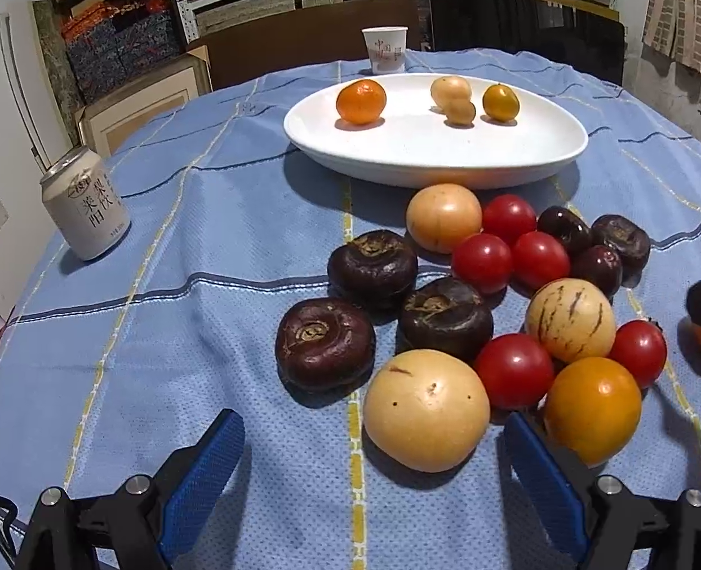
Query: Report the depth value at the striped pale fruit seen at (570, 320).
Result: Approximately 10.9 cm.
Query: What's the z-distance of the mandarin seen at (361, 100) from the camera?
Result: Approximately 28.0 cm.
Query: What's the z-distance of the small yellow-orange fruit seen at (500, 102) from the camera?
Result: Approximately 27.5 cm.
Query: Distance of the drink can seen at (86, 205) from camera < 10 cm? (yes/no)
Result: No.
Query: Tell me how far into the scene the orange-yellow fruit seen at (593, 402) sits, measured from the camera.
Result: Approximately 8.4 cm.
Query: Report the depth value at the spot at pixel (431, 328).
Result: Approximately 12.7 cm.
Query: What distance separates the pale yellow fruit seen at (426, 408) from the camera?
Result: Approximately 9.7 cm.
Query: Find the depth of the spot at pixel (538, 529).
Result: Approximately 8.4 cm.
